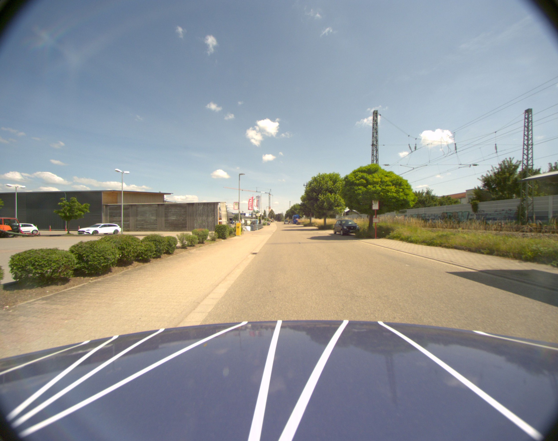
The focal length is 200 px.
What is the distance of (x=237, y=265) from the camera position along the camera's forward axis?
24.7 ft

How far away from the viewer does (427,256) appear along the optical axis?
26.6 feet

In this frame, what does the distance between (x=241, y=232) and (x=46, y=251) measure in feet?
47.2

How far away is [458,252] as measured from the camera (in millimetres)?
8844

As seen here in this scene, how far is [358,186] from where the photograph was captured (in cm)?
1477

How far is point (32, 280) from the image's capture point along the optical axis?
149 inches

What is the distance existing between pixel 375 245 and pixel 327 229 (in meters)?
20.2

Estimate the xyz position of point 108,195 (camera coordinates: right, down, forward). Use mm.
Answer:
(-32038, -5109, 36522)

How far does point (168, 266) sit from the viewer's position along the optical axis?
22.8ft

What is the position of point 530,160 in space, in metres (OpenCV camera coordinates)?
(25.92, -6.39, 20.31)

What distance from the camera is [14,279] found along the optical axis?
370cm

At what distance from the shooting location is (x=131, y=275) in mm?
5760

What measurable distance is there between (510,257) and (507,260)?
12cm

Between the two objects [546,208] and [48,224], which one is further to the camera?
[48,224]

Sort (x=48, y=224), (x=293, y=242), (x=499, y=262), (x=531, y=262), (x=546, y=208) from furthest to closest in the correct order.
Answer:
(x=48, y=224)
(x=546, y=208)
(x=293, y=242)
(x=499, y=262)
(x=531, y=262)

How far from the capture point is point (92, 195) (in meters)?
35.8

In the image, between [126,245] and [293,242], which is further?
[293,242]

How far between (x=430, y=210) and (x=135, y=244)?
43.7 meters

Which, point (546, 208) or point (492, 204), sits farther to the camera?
point (492, 204)

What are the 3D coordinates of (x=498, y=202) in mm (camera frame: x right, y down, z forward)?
(27182, -2528, 24415)

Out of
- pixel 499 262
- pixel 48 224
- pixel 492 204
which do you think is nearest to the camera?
pixel 499 262

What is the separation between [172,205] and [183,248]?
28.0m

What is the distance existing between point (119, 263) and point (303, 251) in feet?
25.5
